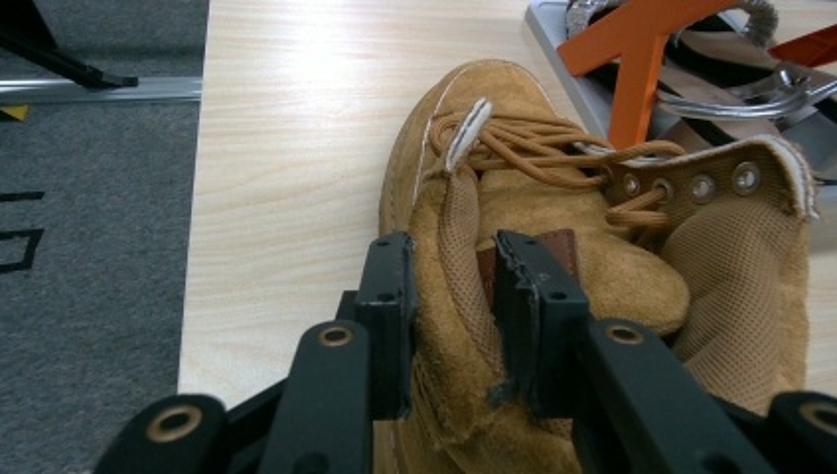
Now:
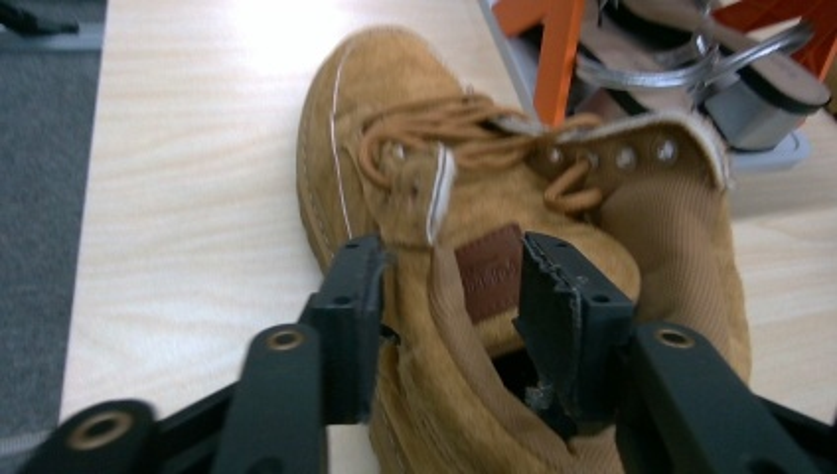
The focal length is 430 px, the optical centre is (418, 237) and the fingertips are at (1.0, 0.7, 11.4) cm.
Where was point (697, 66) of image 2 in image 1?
[792, 97]
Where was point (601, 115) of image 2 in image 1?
[681, 145]
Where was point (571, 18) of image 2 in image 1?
[652, 56]
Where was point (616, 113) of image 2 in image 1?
[698, 144]
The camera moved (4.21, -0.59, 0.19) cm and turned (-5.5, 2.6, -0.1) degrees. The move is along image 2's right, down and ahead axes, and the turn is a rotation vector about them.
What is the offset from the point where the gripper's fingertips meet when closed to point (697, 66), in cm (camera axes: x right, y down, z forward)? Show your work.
Match in image 1: (792, 97)
Lens distortion: small
Without the rotation = (792, 97) rotated by (5.5, -2.6, 0.1) degrees = (772, 57)
Shift in x = 772 - 697 = 75 px
Pixels from centre = 772 - 418 = 354 px
Depth = (focal length * move right - pixels from centre * move ahead) / shift = (430 * 4.21 - 354 * 0.19) / 75 = (1810.3 - 67.26) / 75 = 1743.04 / 75 = 23.2 cm
Right of the camera: about 15.3 cm
Down from the camera: about -9.4 cm
Offset = (right, down, depth) - fingertips = (15.3, -9.4, 23.2) - (1.0, 0.7, 11.4) = (14.3, -10.1, 11.8) cm
If I closed now, would that point be between the fingertips? no
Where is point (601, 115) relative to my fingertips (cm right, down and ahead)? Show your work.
Match in image 1: (681, 145)
Lens distortion: small
Without the rotation = (681, 145) rotated by (5.5, -2.6, 0.1) degrees = (661, 104)
Shift in x = 661 - 601 = 60 px
Pixels from centre = 661 - 418 = 243 px
Depth = (focal length * move right - pixels from centre * move ahead) / shift = (430 * 4.21 - 243 * 0.19) / 60 = (1810.3 - 46.17) / 60 = 1764.13 / 60 = 29.4 cm
Right of the camera = (x - centre x) * depth / focal length = (601 - 418) * 29.4 / 430 = 12.5 cm
Down from the camera = (y - centre y) * depth / focal length = (115 - 237) * 29.4 / 430 = -8.3 cm
Offset = (right, down, depth) - fingertips = (12.5, -8.3, 29.4) - (1.0, 0.7, 11.4) = (11.5, -9.0, 18.0) cm
If I closed now, would that point be between the fingertips? no
